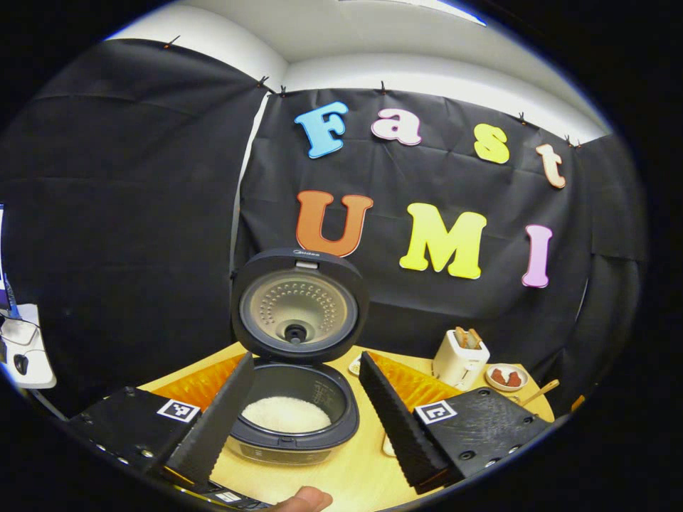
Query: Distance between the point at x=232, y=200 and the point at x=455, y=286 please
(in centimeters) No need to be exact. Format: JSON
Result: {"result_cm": 106}
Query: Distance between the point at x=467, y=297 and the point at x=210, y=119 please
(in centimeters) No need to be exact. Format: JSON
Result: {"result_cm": 139}
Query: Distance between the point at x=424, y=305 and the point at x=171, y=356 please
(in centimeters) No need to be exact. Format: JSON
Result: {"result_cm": 119}
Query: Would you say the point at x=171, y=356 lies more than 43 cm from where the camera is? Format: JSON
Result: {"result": true}
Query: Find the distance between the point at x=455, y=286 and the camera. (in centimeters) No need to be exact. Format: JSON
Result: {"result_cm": 82}
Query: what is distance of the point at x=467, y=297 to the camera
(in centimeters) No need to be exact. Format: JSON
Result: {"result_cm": 81}
